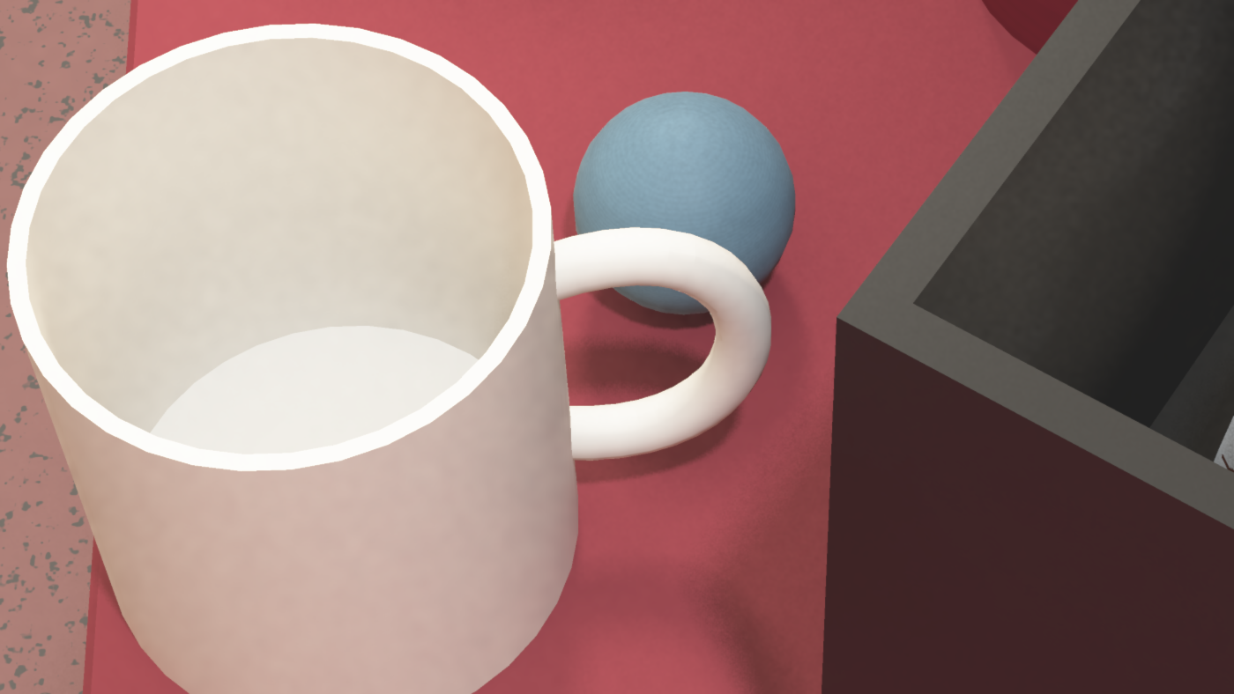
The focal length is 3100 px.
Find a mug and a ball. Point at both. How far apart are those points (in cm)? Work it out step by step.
Mug: pixel (327, 317), depth ~ 60.2 cm
Ball: pixel (688, 184), depth ~ 57.5 cm
Difference in the image plane ~ 7.4 cm
Depth difference = 60.2 - 57.5 = 2.7 cm
Straight-line distance = sqrt(difference in the image plane**2 + depth difference**2) = sqrt(7.4**2 + 2.7**2) = 7.9 cm
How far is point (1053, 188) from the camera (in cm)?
43.8
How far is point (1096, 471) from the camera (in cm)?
39.3
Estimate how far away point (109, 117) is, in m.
0.525
